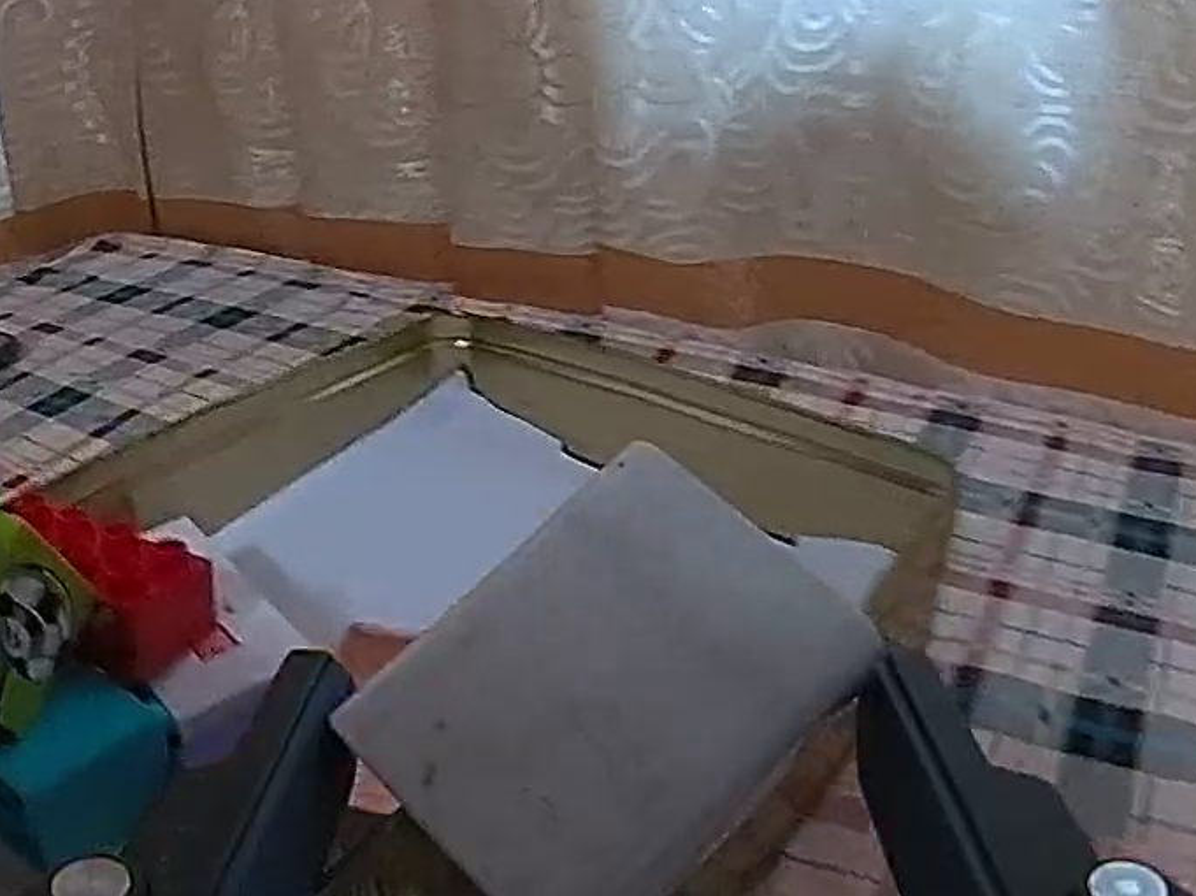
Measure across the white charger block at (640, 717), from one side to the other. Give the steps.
Real span ~ 3.6 cm
Opposite edges: (501, 566), (737, 822)
Span in pixels = sqrt((737 - 501)**2 + (822 - 566)**2) = 348 px
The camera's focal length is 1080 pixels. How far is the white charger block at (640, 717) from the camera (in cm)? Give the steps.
Distance from the camera = focal length * real span / span in pixels = 1080 * 3.6 / 348 = 11.2 cm
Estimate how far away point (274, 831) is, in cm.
8.4
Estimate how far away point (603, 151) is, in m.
0.47
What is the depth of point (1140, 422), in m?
0.41
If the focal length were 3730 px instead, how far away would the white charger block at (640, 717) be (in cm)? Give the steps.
Distance from the camera = focal length * real span / span in pixels = 3730 * 3.6 / 348 = 38.6 cm
